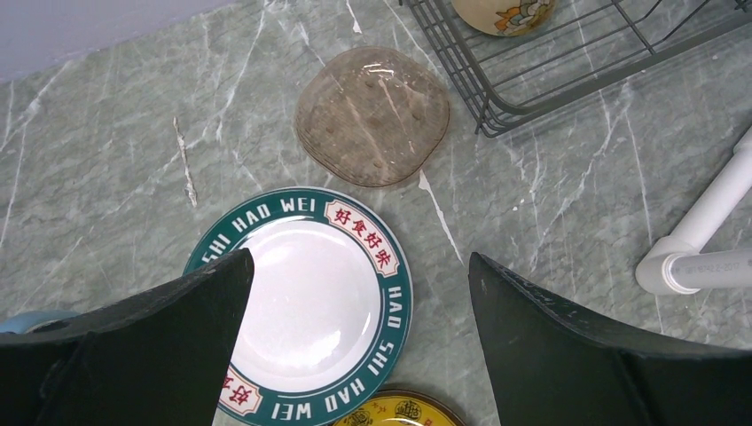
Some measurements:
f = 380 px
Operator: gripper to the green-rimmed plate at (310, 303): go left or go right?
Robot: left
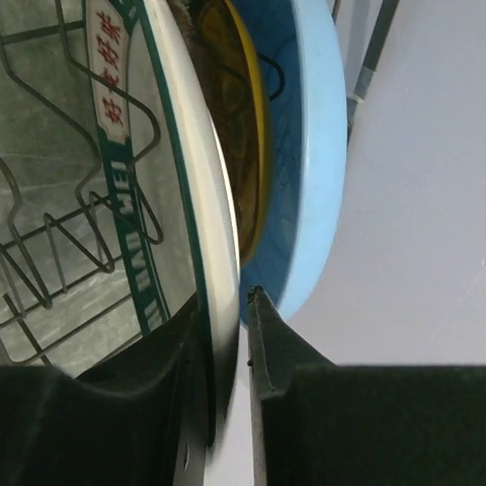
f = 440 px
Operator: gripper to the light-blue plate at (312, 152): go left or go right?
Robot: right
